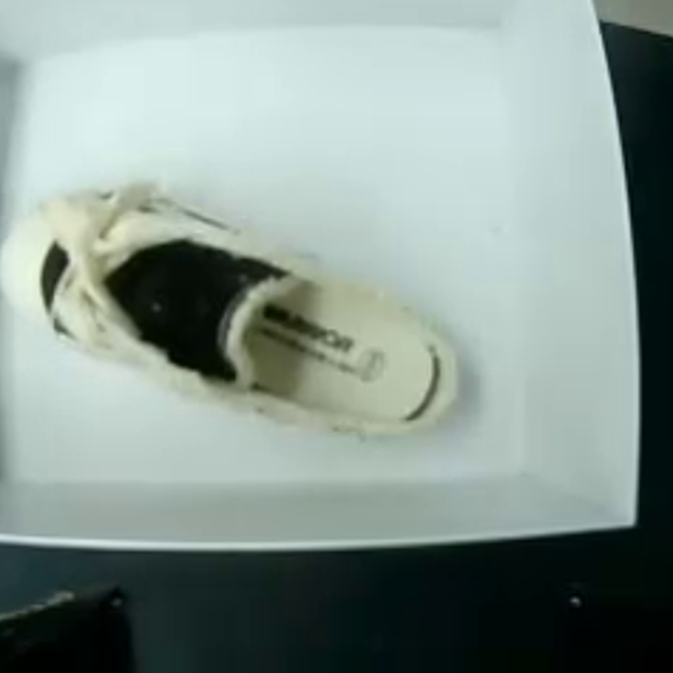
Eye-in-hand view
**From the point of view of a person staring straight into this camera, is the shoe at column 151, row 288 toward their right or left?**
right

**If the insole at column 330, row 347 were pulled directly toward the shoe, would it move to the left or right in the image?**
left

